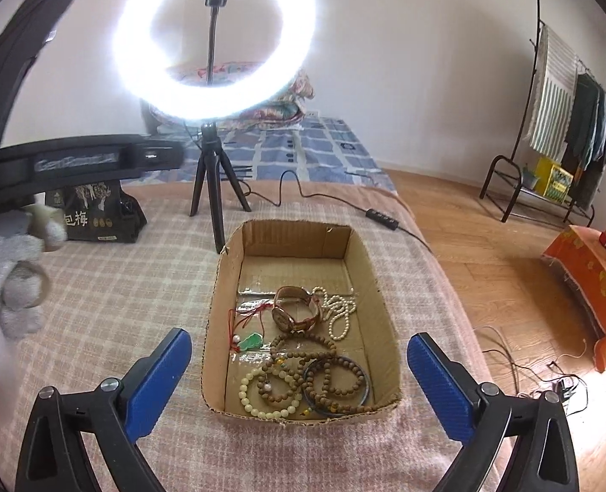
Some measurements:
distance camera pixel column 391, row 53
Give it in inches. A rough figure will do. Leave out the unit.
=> 48
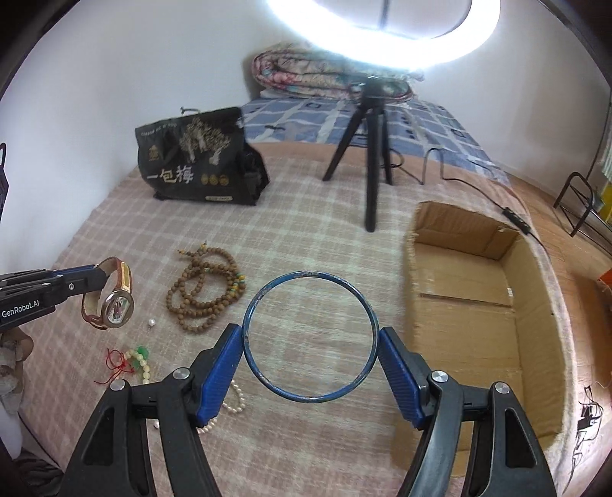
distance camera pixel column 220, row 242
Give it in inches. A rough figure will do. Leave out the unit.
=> 11
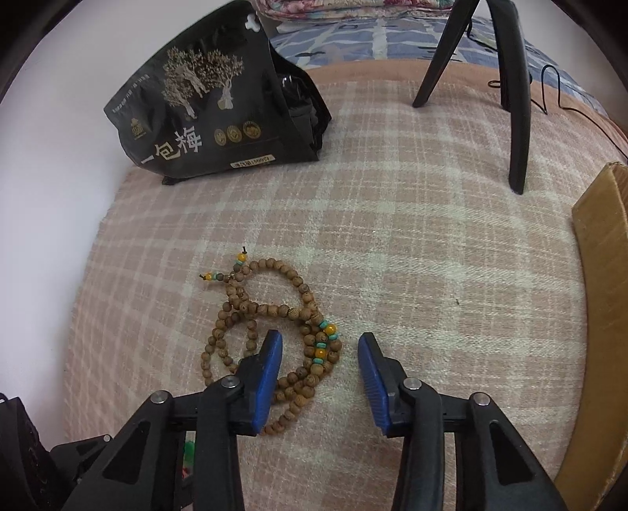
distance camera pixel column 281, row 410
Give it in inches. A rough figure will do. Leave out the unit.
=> 5
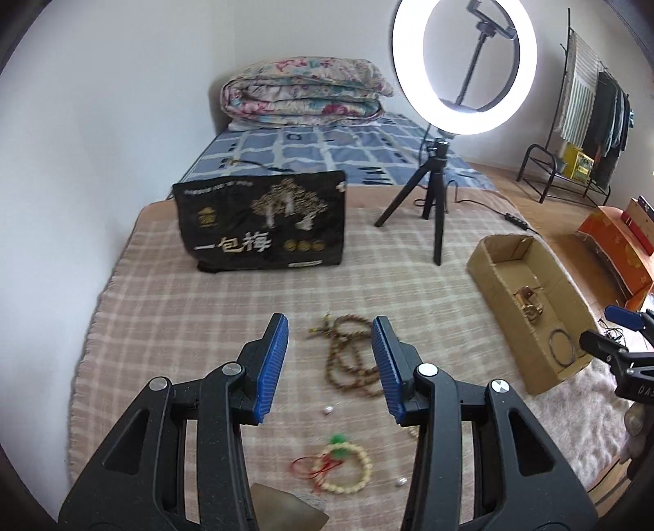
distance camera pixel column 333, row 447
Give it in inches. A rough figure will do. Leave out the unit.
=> 8
